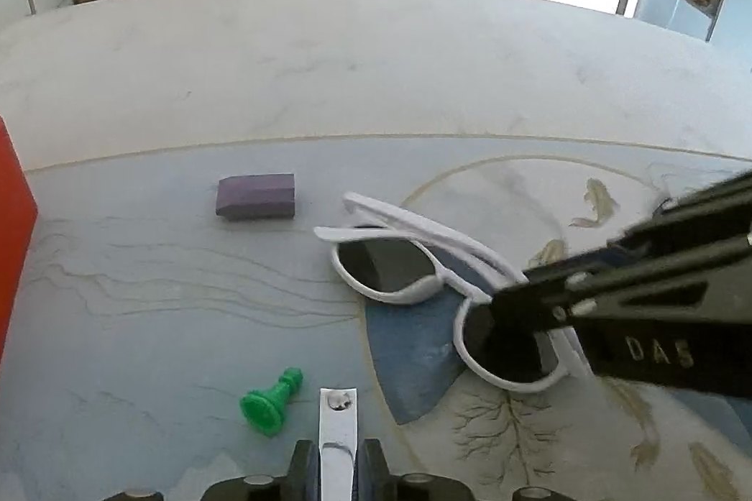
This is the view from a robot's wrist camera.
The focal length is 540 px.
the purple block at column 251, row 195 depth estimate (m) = 0.24
